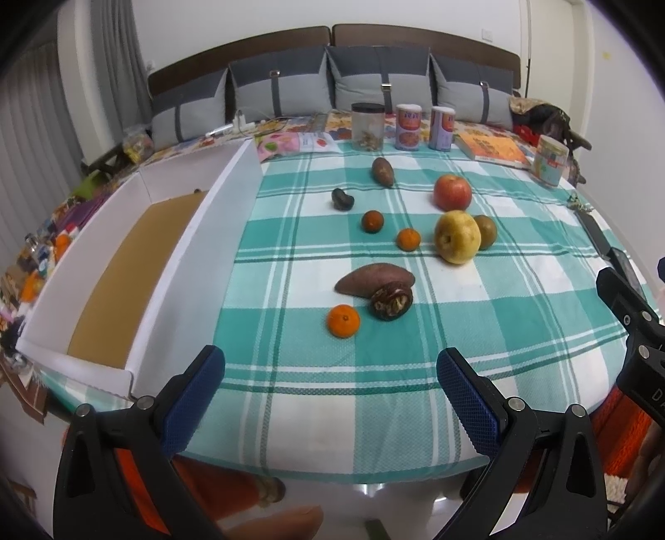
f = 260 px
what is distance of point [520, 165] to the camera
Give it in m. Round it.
Estimated at 0.52 meters.
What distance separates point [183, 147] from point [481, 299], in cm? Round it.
About 150 centimeters.
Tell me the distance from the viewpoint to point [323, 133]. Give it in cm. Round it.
The depth is 66 centimeters.
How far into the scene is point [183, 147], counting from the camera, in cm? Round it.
Somewhere near 113 centimeters.
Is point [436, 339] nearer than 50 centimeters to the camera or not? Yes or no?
Yes
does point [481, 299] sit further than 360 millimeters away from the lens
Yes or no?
No
